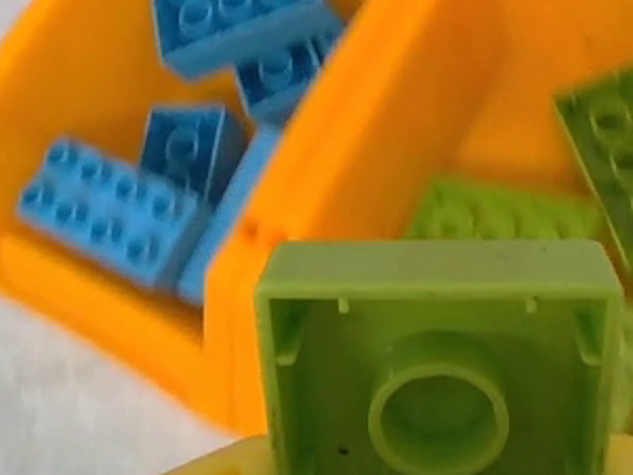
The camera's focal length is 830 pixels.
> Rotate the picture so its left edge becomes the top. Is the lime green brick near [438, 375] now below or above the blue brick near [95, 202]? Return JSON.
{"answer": "below"}
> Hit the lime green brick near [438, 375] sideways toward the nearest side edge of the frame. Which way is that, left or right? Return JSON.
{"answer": "right"}
